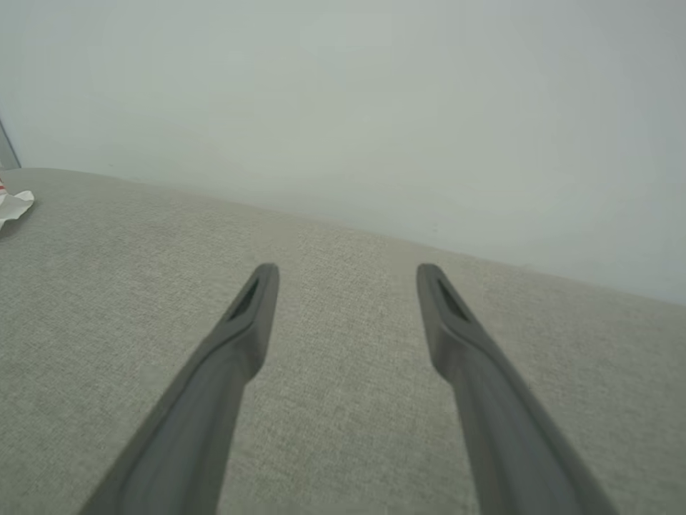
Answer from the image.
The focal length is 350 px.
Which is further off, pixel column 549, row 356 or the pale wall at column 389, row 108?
The pale wall at column 389, row 108
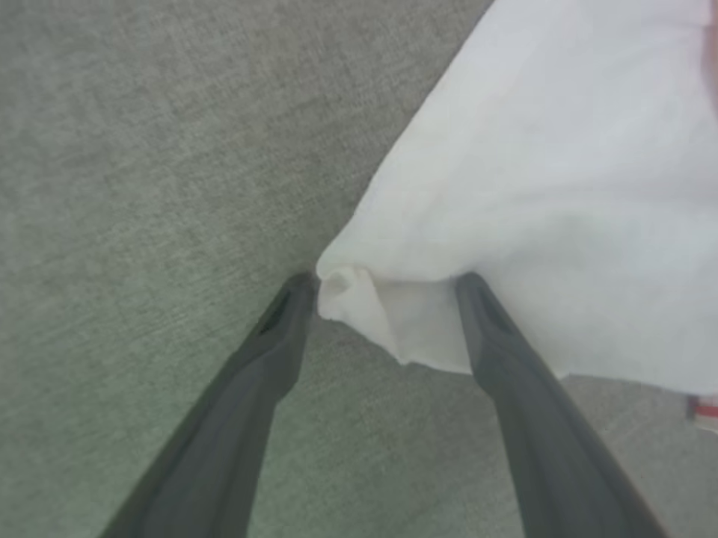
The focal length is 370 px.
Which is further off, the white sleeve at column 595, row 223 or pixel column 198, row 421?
The white sleeve at column 595, row 223
